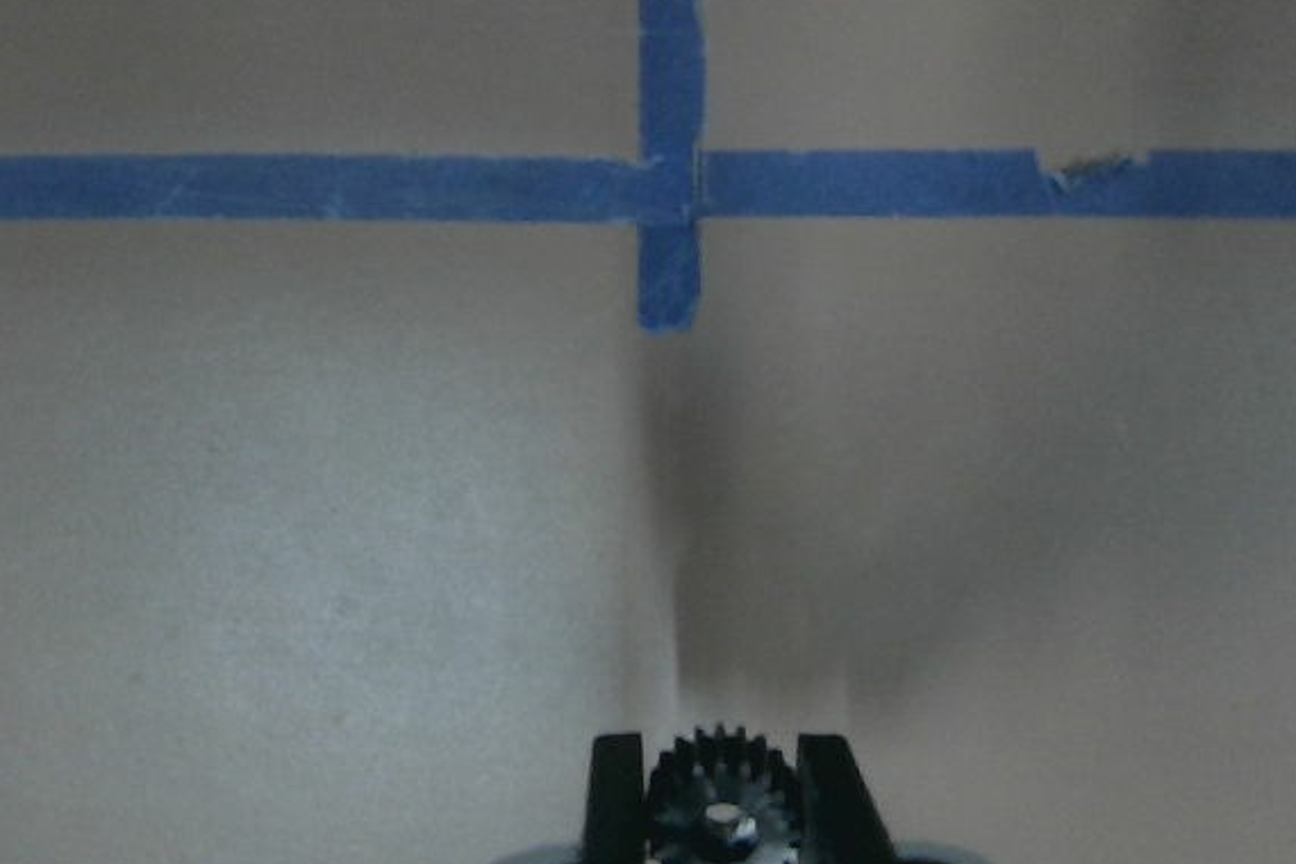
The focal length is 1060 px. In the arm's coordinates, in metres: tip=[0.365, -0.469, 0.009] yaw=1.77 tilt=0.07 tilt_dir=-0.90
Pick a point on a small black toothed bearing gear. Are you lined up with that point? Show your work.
Small black toothed bearing gear: pixel (717, 819)
Where the gripper would land: (719, 801)
Error right in the picture ≈ 0.000 m
Error up in the picture ≈ 0.004 m
Picture right, in the arm's axes = (cos(yaw), sin(yaw)) = (cos(1.77), sin(1.77)) = (-0.198, 0.980)
Picture up, in the arm's axes = (-sin(yaw), cos(yaw)) = (-0.980, -0.198)
Move = error right × picture right + error up × picture up = 0.000 × (-0.198, 0.980) + 0.004 × (-0.980, -0.198) = (-0.004, -0.001) m
New position = tip + move = (0.365, -0.469) + (-0.004, -0.001) = (0.361, -0.470) m
Length of the move = √((-0.004)² + (-0.001)²) = 0.004 m
Lined up (within 0.02 m)? 0.004 < 0.02, so yes
